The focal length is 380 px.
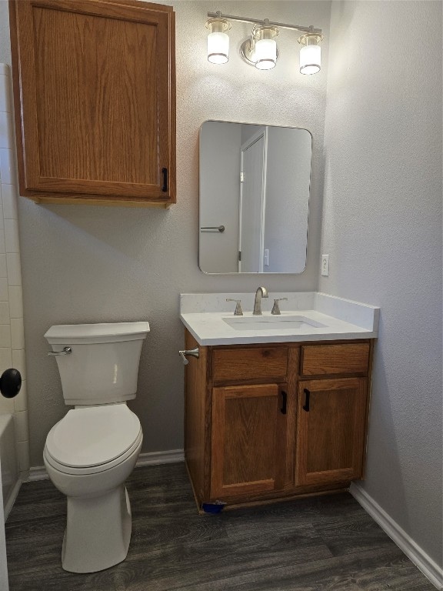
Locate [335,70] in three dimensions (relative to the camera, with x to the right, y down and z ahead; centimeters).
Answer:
(60, -119, 200)

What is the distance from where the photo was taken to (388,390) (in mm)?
1622

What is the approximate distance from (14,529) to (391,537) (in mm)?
1585

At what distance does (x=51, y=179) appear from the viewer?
5.03 feet

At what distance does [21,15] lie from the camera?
143 cm

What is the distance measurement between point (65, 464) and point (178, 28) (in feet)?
6.59

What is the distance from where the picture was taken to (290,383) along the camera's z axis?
165 cm

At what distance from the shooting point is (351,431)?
1742mm

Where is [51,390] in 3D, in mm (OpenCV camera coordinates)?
(-867, 486, 1938)

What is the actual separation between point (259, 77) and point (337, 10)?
1.70 ft

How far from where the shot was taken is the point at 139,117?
5.23 ft

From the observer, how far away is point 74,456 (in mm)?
1342

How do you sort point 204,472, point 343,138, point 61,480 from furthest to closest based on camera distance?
point 343,138
point 204,472
point 61,480

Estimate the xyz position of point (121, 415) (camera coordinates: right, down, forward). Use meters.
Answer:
(-0.43, 0.52, 1.64)

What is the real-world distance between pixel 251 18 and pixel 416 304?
1.64 metres

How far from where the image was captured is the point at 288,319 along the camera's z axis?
6.70ft

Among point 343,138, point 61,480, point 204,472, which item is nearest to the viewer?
point 61,480

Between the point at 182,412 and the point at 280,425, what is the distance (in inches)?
27.1

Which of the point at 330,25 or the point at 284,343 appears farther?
the point at 330,25

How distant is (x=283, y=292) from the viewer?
85.7 inches

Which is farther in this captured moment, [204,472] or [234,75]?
[234,75]

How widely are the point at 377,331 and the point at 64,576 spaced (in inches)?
61.5

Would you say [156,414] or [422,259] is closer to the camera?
[422,259]
